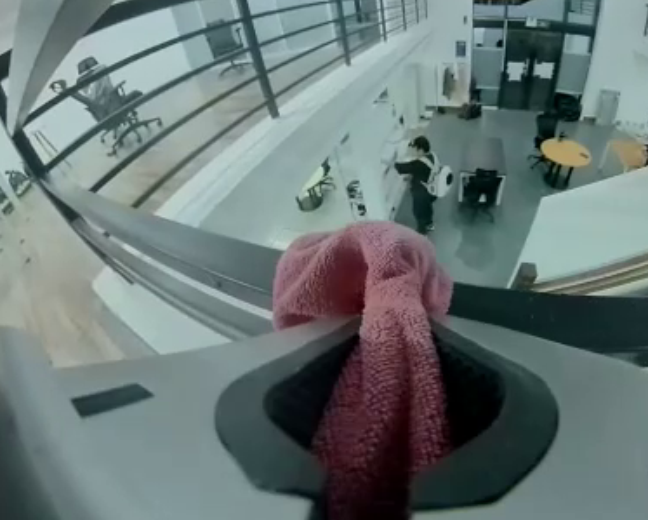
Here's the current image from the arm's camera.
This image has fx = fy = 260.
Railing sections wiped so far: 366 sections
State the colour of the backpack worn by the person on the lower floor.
White
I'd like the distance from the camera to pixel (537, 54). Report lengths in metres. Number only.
3.94
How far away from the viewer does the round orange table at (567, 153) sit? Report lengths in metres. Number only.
3.20
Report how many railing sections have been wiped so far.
366 sections
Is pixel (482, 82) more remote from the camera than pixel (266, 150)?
yes
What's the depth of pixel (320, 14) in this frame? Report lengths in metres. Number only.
3.44
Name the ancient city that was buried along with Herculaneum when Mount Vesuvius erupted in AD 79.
Pompeii
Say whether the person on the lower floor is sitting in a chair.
No, the person is standing.
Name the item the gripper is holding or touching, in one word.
Cloth
